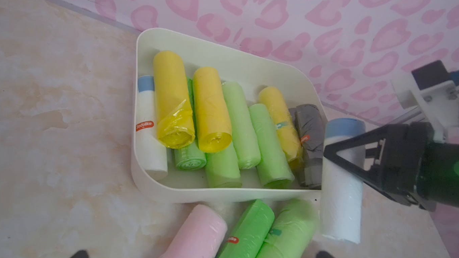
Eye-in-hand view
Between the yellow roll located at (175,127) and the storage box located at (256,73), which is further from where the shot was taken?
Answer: The storage box
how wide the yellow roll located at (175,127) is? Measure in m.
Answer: 0.045 m
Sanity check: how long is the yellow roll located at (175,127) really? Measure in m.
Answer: 0.137 m
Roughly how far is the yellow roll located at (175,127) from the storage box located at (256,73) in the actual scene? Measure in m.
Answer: 0.260 m
